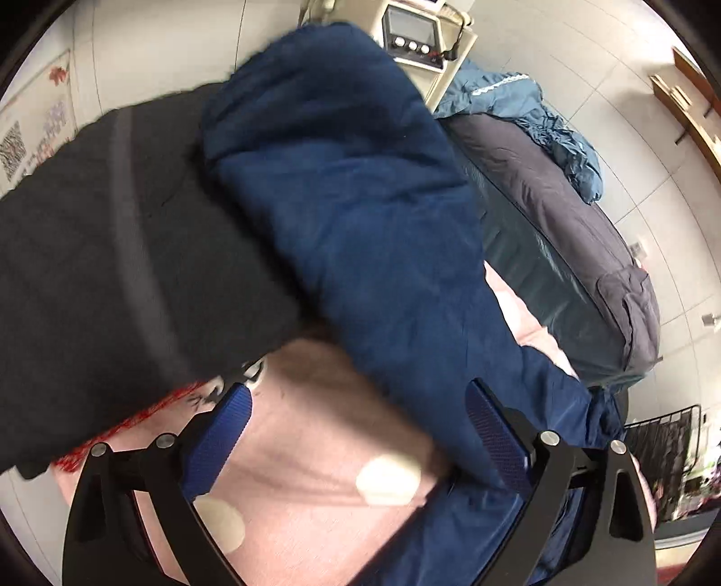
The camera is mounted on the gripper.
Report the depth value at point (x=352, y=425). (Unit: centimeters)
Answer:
29.1 centimeters.
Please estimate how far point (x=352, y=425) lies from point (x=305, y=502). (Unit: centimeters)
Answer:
10.9 centimeters.
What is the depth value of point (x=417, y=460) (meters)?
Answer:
0.293 meters.
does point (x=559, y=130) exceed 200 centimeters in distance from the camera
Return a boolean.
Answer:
False
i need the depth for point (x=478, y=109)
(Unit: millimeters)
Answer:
842 millimeters.
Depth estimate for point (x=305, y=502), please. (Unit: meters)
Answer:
0.250 meters.
